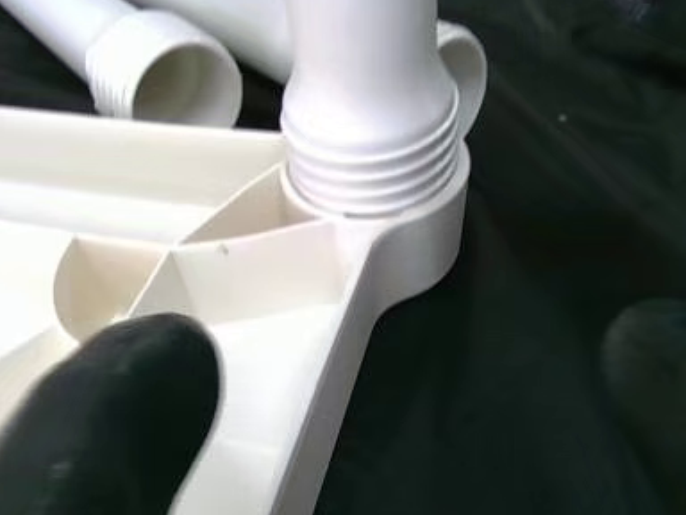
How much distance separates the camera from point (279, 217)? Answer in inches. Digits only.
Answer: 8.9
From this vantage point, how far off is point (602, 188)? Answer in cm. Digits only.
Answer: 26.0
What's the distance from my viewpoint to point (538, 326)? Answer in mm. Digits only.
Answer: 219
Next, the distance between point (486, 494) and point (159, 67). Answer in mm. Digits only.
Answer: 202
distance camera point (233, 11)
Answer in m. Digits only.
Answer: 0.304
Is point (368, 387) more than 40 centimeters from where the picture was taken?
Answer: nope
